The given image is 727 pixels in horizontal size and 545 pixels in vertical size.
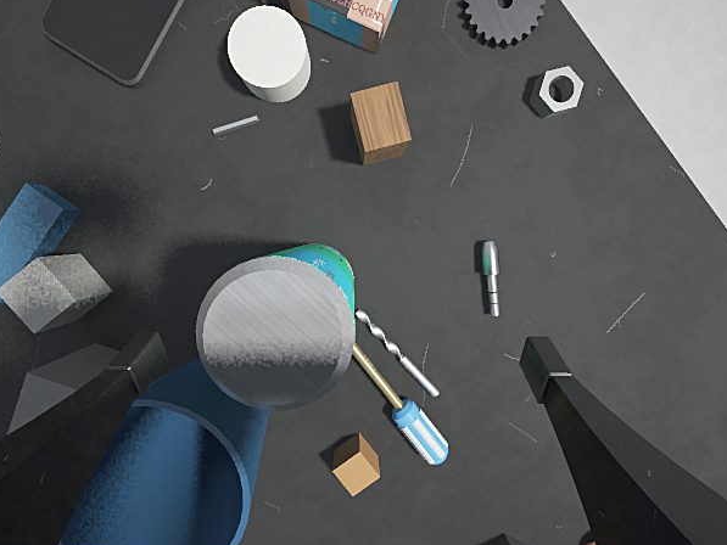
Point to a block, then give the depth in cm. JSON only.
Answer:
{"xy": [379, 123], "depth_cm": 19.7}

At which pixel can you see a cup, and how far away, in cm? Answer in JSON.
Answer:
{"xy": [174, 472], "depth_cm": 21.4}

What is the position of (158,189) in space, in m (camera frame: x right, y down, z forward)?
(-0.138, -0.057, 0.238)

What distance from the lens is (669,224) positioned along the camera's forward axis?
0.251m

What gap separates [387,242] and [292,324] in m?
0.143

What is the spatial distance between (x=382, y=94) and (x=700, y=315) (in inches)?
10.88

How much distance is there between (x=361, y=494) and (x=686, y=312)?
0.896 feet

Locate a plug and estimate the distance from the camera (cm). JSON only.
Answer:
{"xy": [490, 270], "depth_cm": 24.0}

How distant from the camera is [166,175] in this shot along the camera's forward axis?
0.237 m

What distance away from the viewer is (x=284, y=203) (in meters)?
0.242

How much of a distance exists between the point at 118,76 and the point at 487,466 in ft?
1.210

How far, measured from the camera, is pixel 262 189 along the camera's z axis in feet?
0.788

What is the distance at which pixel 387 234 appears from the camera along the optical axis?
0.246 meters

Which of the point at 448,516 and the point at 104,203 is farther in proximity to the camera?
the point at 448,516

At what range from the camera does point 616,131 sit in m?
0.243

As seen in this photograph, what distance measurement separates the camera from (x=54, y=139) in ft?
0.762

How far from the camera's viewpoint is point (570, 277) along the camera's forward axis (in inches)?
9.99

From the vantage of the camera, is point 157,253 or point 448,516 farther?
point 448,516

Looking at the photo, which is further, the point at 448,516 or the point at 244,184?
the point at 448,516

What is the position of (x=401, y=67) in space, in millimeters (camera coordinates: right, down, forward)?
(25, -137, 234)

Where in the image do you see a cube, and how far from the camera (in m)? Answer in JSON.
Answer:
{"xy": [356, 464], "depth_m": 0.240}

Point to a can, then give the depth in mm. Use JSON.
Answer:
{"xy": [279, 327], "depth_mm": 115}

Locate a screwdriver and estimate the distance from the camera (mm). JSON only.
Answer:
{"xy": [408, 417], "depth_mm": 242}
